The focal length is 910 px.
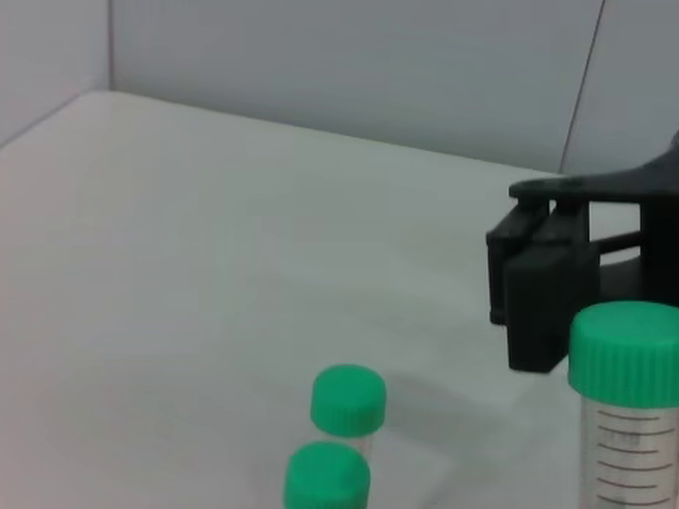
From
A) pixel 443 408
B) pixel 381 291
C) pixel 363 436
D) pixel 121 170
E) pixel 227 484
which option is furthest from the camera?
pixel 121 170

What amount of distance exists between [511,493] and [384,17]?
407 millimetres

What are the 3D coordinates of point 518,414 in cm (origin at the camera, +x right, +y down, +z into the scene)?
(8.7, 7.7, 43.4)

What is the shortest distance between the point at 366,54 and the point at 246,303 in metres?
0.281

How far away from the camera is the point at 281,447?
39.3 cm

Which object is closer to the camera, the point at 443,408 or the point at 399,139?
the point at 443,408

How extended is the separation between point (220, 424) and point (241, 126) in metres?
0.344

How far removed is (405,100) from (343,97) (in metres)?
0.048

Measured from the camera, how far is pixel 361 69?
70.0 centimetres

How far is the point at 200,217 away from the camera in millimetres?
566

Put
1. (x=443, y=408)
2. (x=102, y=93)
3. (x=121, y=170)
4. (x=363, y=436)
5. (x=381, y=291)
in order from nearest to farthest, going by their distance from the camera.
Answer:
(x=363, y=436), (x=443, y=408), (x=381, y=291), (x=121, y=170), (x=102, y=93)

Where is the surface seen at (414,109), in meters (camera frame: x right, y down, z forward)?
(0.058, -0.112, 0.709)

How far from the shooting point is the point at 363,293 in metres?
0.514

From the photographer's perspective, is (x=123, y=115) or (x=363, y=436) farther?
(x=123, y=115)

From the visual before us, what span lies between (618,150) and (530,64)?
0.097 m

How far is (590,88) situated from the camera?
68.3 cm

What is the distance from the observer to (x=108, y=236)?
0.530m

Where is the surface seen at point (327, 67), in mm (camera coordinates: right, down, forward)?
(-9, -143, 704)

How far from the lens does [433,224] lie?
1.971ft

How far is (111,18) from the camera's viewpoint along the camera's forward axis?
713 millimetres

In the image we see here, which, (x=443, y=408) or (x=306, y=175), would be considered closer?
(x=443, y=408)

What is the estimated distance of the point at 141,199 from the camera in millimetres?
574

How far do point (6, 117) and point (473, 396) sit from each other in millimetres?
360
